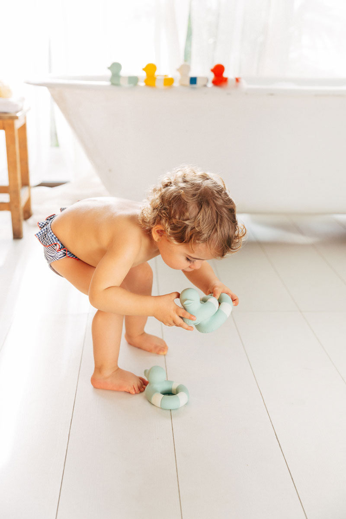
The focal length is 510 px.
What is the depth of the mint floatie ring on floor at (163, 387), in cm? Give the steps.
Opposite edges: (144, 371), (185, 405)
Real span ~ 12.5 cm
Apparent span = sqrt((185 - 144)**2 + (405 - 371)**2) = 53 px
Depth = focal length * real span / apparent span = 510 * 12.5 / 53 = 120.3 cm
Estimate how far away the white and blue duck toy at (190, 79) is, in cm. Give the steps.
Opposite edges: (178, 67), (205, 86)
Real span ~ 11.8 cm
Apparent span = sqrt((205 - 178)**2 + (86 - 67)**2) = 33 px
Depth = focal length * real span / apparent span = 510 * 11.8 / 33 = 182.4 cm
